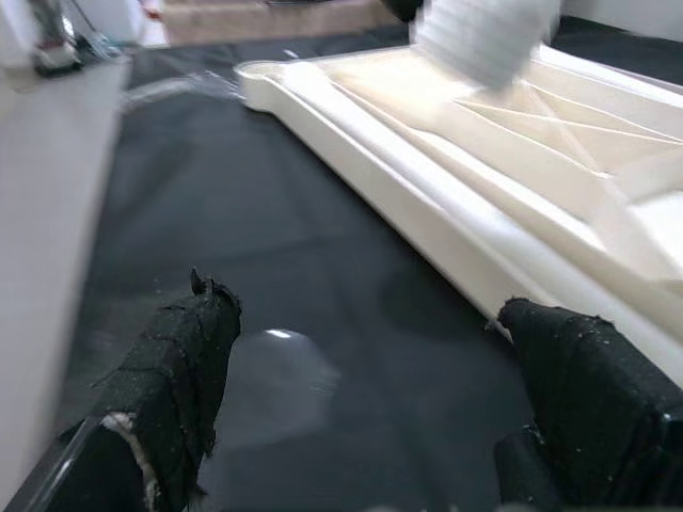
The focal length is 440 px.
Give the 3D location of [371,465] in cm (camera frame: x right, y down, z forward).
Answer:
(1.1, 8.4, 17.3)

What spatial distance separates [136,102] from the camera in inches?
18.89

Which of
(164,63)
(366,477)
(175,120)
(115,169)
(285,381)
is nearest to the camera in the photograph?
(366,477)

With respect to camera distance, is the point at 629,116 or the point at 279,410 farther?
the point at 629,116

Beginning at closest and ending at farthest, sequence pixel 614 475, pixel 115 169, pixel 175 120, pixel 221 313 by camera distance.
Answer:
pixel 614 475 → pixel 221 313 → pixel 115 169 → pixel 175 120

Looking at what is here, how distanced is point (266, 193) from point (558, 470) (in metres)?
0.29

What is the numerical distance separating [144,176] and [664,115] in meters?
0.46

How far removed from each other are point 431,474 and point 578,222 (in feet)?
0.66

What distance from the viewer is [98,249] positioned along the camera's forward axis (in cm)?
28.3

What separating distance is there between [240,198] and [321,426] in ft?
0.64

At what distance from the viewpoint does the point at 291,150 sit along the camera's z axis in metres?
0.39

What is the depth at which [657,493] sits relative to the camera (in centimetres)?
6.0

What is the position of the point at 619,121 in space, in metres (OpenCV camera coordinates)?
(0.227, -0.112, 0.356)

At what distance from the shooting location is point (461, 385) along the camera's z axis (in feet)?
0.66

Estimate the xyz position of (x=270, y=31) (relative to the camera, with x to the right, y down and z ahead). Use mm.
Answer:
(-165, -498, 955)

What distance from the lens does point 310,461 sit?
0.17m

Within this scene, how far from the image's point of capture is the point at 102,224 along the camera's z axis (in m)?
0.30

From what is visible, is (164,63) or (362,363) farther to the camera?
(164,63)

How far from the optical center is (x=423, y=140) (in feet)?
1.07

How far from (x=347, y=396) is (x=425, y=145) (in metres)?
0.20

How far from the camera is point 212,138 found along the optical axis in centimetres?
41.0

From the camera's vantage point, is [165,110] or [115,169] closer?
[115,169]

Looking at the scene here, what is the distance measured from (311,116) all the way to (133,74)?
0.33m
